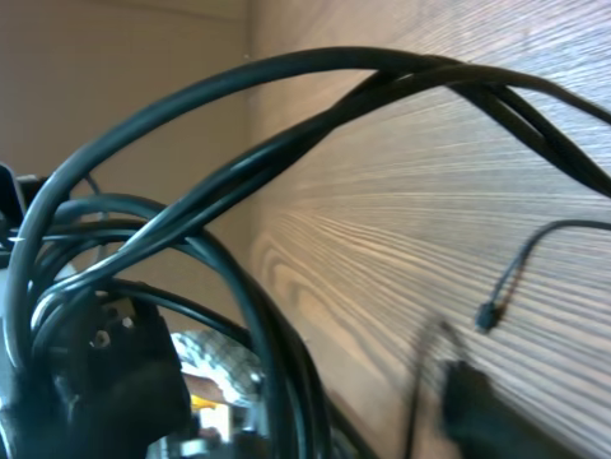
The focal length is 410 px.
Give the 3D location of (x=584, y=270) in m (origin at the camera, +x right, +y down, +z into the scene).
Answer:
(0.142, 0.021, 0.208)

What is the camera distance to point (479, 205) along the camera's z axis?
27.5 centimetres

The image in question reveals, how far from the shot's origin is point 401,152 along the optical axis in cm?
35.8

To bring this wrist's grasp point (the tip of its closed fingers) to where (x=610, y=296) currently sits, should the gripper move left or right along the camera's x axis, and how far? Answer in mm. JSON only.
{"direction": "right", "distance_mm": 147}

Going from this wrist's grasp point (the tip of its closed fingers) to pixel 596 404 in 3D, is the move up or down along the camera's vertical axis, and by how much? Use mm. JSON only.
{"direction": "down", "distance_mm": 54}

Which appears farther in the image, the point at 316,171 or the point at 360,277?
the point at 316,171

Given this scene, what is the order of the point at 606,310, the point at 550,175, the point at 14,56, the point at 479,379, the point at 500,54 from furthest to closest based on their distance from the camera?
the point at 14,56
the point at 479,379
the point at 500,54
the point at 550,175
the point at 606,310

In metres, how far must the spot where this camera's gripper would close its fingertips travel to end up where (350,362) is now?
0.394

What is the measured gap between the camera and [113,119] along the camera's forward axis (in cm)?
81.5

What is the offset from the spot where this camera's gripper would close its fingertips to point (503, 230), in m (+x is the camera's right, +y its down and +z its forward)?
(0.123, -0.034, 0.161)

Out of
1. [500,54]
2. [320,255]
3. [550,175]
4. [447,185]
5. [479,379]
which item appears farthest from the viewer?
[320,255]

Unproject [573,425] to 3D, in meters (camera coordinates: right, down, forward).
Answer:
(0.143, 0.104, 0.217)

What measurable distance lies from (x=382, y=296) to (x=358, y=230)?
0.078m

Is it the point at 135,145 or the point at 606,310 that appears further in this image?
the point at 135,145

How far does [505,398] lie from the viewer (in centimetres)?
25.9

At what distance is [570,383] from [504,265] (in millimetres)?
73

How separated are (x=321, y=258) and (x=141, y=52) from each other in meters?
0.587

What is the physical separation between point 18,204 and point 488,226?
256 millimetres

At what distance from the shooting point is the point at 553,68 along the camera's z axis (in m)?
0.220

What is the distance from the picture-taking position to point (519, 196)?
9.60 inches

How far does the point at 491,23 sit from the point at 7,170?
0.276 meters

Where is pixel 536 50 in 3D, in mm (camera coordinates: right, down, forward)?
(130, -100, 229)

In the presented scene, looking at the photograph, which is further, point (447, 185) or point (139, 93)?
point (139, 93)

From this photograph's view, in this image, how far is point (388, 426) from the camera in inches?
15.57

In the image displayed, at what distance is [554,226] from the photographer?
0.732 feet

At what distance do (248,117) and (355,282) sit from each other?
555 mm

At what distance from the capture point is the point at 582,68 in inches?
8.08
